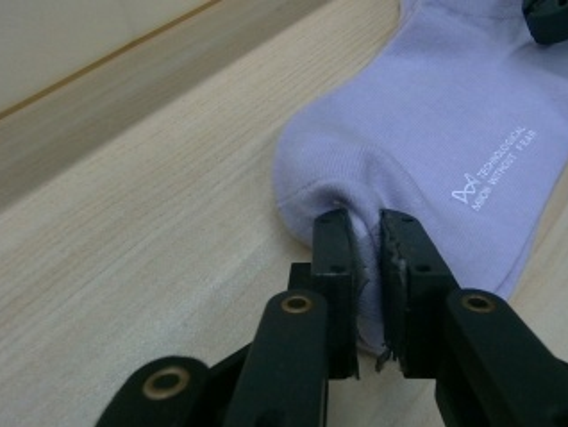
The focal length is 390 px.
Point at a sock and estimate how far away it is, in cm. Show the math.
Pixel: (438, 140)
Endpoints: (329, 93), (537, 219)
Size in pixels = sqrt((537 - 329)**2 + (219 - 93)**2) = 243 px
Actual size ~ 8.1 cm
Distance from the camera = focal length * actual size / size in pixels = 390 * 8.1 / 243 = 13.0 cm
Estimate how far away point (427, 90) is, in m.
0.147
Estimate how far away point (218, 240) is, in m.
0.116
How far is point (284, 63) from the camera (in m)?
0.153
